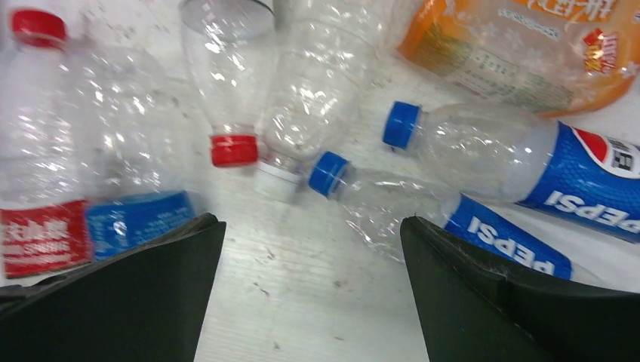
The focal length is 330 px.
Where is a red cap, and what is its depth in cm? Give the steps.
Location: (234, 147)
Edges: (212, 151), (258, 150)
Span in pixels = √((258 − 212)² + (151 − 150)²) = 46 px
Physical span ≈ 3.1 cm
Depth = focal length × physical span / span in pixels = 330 × 3.1 / 46 = 22.2 cm
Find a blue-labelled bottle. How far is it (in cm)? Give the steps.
Location: (509, 156)
Edges: (507, 202), (532, 113)
Span in pixels = √((532 − 507)² + (202 − 113)²) = 92 px
Physical span ≈ 5.7 cm
Depth = focal length × physical span / span in pixels = 330 × 5.7 / 92 = 20.4 cm
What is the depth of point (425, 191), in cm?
21.9
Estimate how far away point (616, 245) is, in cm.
23.1
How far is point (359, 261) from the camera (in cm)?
25.0
